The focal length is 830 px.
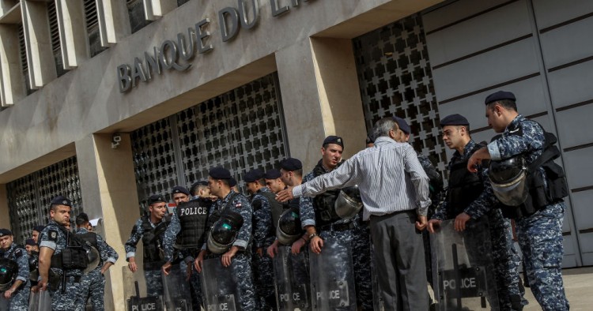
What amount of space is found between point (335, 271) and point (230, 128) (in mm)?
7738

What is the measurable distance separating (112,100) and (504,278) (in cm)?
1040

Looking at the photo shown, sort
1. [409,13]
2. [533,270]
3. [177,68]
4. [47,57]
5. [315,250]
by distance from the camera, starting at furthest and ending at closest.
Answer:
[47,57] > [177,68] > [409,13] > [315,250] > [533,270]

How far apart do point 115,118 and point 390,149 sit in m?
10.0

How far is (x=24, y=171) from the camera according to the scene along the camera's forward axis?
63.8 ft

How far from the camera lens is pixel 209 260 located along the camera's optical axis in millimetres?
8469

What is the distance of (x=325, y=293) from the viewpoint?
7055mm

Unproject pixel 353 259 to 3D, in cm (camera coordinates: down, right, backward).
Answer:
(90, 49, -716)

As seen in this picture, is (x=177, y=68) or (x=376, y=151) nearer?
(x=376, y=151)

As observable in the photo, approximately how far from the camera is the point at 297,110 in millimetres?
11734

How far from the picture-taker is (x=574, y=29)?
950 centimetres

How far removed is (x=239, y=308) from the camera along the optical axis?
325 inches

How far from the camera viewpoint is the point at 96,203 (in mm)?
16234

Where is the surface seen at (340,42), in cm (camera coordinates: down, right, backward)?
(-161, 62, -1178)

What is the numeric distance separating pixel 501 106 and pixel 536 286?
4.23 ft

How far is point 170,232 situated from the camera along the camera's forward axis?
9.35m

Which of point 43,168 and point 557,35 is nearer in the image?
point 557,35

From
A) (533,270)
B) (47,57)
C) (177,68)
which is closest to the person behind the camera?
(533,270)

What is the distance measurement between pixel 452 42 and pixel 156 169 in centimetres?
757

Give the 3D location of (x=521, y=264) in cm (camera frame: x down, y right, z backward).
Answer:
(135, 280, -1031)

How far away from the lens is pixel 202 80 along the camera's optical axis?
526 inches

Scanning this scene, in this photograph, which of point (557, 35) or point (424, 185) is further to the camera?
point (557, 35)

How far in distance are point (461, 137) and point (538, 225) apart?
118cm
